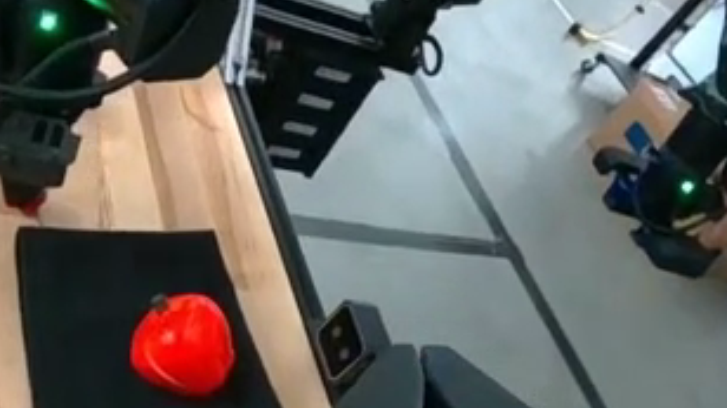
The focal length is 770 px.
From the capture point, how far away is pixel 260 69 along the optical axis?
872 mm

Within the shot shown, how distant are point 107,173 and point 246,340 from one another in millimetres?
175

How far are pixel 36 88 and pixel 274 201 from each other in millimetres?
272

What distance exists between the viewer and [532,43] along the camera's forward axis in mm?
4043

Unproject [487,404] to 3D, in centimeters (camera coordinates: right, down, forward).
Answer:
(1.4, 2.2, 8.3)

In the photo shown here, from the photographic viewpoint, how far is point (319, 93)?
923 millimetres

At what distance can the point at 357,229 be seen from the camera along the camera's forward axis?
217.0 centimetres

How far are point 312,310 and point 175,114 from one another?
8.60 inches

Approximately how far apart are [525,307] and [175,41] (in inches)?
81.61

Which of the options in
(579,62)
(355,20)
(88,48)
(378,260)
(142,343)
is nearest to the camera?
(88,48)

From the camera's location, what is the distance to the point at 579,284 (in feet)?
8.557

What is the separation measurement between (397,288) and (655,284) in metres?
1.314

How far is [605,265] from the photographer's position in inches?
110.50

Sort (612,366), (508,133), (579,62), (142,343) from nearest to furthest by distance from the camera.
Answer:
1. (142,343)
2. (612,366)
3. (508,133)
4. (579,62)

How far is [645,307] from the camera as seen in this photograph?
8.954ft

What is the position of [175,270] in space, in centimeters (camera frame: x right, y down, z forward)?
(-12.9, 4.6, 52.2)

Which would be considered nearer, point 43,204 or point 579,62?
point 43,204

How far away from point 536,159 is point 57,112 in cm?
282.4

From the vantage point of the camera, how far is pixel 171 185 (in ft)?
1.980

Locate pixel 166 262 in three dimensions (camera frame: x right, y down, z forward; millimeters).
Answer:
(-135, 41, 523)

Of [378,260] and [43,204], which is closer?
[43,204]

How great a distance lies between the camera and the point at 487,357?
2.077 m

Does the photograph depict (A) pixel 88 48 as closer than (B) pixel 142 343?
Yes
